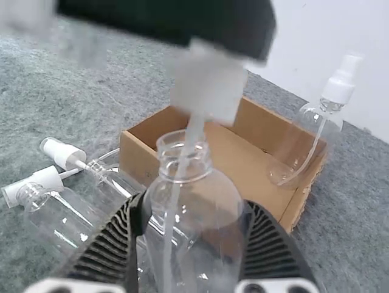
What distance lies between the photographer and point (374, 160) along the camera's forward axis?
382mm

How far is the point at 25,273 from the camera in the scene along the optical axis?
0.196 meters

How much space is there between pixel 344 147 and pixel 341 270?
0.641ft

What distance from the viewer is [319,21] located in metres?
0.408

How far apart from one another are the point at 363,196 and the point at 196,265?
11.25 inches

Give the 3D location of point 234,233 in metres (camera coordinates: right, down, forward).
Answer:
(0.014, 0.034, 0.109)

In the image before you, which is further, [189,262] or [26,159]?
[26,159]

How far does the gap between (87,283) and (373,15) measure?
0.448 meters

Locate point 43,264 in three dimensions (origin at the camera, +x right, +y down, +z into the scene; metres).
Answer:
(-0.116, 0.087, 0.203)

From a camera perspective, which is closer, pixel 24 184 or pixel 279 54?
pixel 24 184

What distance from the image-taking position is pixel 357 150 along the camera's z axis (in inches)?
15.41

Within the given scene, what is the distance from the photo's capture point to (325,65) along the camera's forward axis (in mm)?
429

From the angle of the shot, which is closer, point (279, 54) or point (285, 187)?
point (285, 187)

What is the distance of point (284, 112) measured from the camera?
0.424m

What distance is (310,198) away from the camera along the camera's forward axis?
0.999 feet

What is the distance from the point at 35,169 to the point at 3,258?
8.5 centimetres

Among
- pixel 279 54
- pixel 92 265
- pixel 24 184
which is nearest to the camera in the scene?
pixel 92 265

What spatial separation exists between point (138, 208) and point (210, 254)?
0.119 feet

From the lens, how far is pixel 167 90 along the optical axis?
1.325ft

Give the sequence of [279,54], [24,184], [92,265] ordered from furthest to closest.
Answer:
1. [279,54]
2. [24,184]
3. [92,265]

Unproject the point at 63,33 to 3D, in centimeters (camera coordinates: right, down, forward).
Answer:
(-23.0, -19.0, 46.0)

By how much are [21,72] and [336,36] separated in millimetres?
442

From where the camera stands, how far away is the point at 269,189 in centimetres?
30.3
